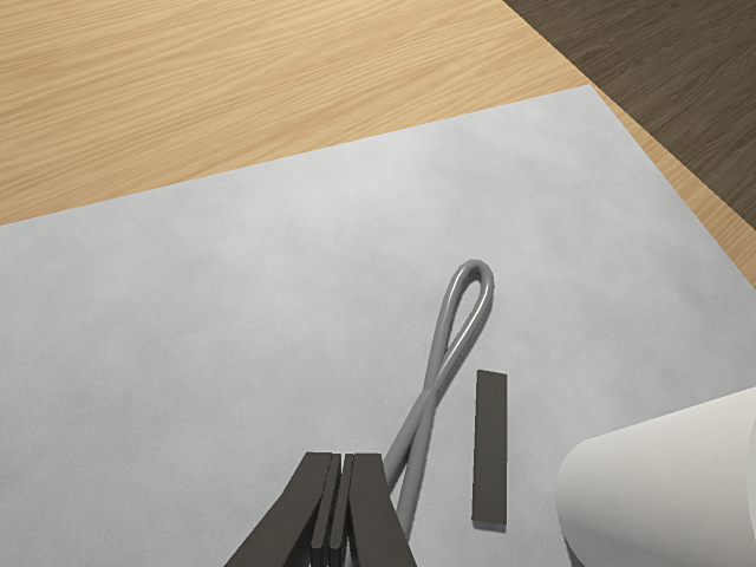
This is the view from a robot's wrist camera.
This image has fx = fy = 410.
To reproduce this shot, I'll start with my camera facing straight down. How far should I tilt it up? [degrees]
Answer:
25
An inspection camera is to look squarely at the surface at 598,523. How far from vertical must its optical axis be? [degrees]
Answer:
83
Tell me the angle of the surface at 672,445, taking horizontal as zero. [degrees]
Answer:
83
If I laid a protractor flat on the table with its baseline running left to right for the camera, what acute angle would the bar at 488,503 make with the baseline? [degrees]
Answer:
82
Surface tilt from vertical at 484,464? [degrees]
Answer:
90
